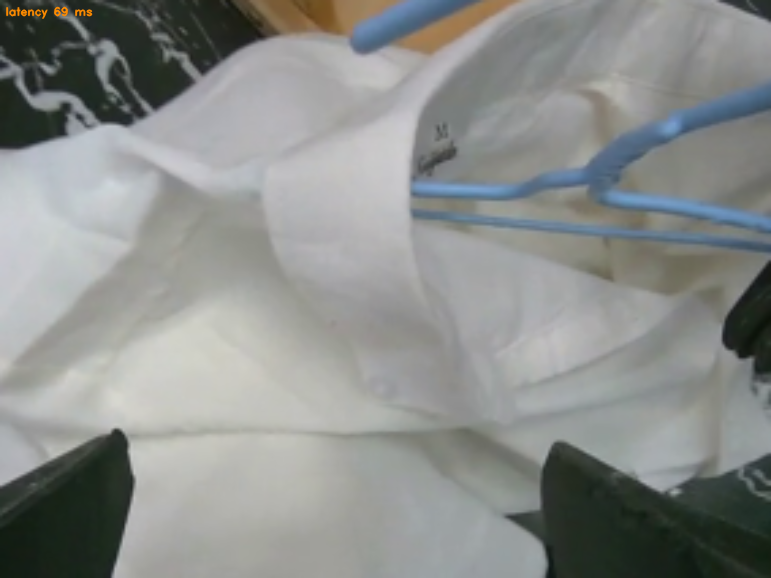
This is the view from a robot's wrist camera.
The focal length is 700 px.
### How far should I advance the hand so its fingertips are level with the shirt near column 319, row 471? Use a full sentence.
For the fingertips to be even with the shirt near column 319, row 471, the arm must advance 5.6 centimetres.

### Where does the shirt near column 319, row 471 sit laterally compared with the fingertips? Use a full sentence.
For the fingers to line up with the shirt near column 319, row 471, the hand should shift 0.7 centimetres to the left.

